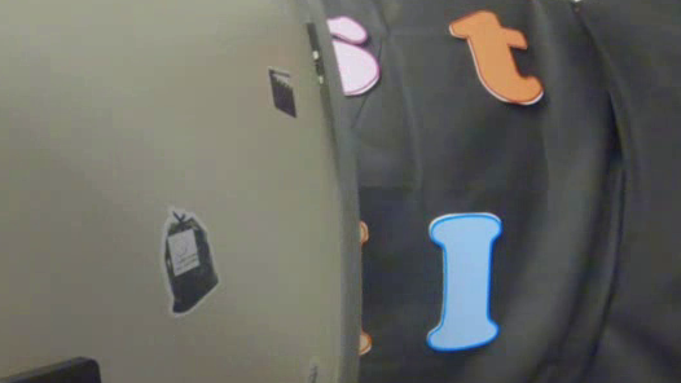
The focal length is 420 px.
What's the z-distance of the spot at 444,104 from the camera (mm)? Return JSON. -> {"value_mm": 812}
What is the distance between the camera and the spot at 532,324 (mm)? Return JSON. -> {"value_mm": 774}
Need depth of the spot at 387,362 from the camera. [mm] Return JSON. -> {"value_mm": 754}
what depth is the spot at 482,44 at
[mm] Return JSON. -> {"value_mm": 821}
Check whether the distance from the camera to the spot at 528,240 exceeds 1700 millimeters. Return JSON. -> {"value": false}
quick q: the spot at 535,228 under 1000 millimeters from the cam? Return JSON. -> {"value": true}
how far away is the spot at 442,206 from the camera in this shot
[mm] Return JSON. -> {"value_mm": 789}
